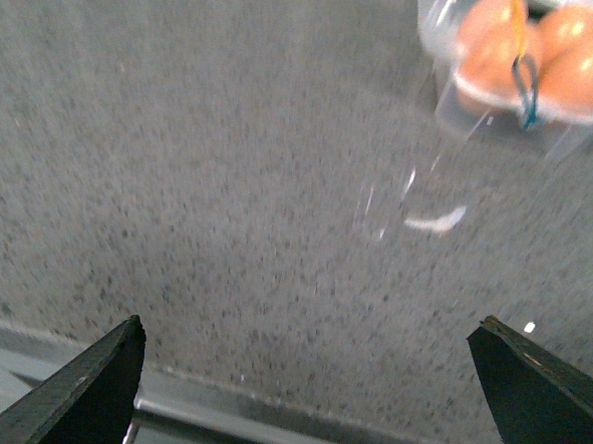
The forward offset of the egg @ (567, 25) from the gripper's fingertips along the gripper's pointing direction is 21.1 centimetres.
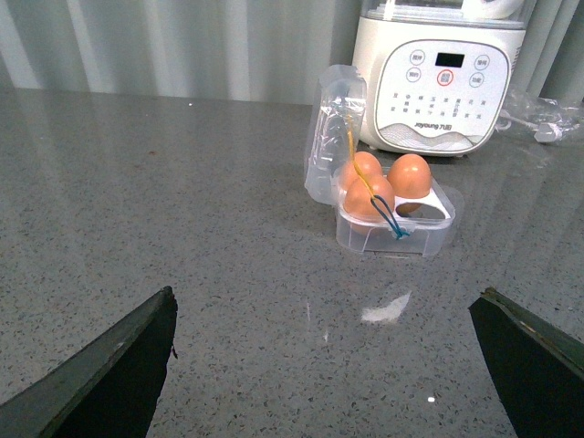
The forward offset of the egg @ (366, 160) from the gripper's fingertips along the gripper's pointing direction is 24.5 centimetres.
